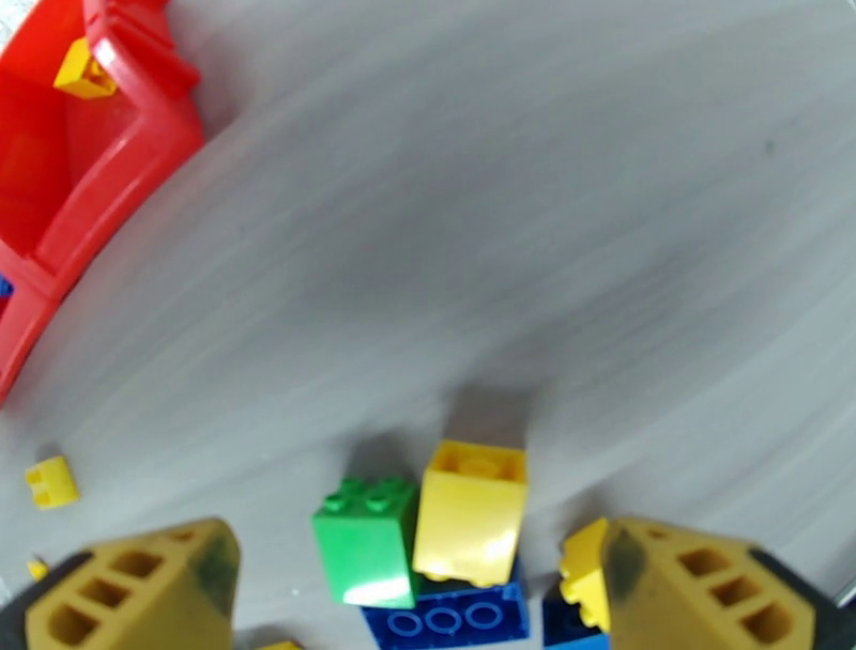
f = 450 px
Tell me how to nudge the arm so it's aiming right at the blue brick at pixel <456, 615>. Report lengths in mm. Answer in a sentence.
Aligning the claw with the blue brick at pixel <456, 615> in the gripper frame takes 10 mm to the right and 77 mm down.

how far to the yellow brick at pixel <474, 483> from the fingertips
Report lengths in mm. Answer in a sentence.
Measured from the fingertips, the yellow brick at pixel <474, 483> is 39 mm away.

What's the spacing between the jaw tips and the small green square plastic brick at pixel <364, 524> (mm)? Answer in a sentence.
The Euclidean distance from the gripper fingertips to the small green square plastic brick at pixel <364, 524> is 55 mm.

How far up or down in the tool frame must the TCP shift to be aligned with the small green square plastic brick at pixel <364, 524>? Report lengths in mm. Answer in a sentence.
For the arm to point straight at the small green square plastic brick at pixel <364, 524>, its up/down shift in the tool frame is 36 mm down.

